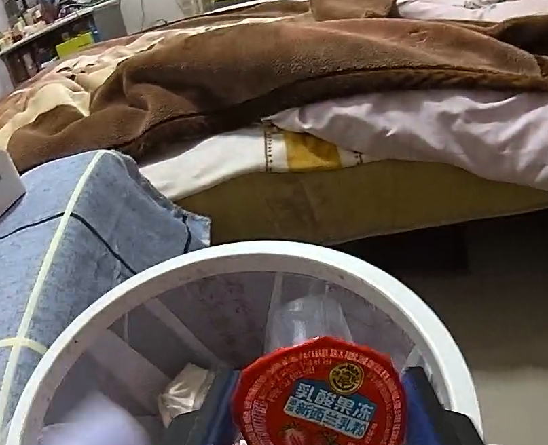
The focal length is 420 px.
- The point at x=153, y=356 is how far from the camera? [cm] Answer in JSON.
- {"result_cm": 26.8}
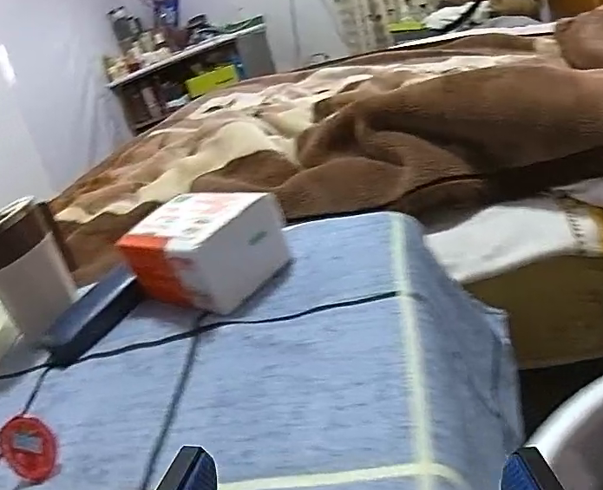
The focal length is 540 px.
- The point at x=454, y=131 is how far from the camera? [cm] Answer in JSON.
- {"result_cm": 67.8}
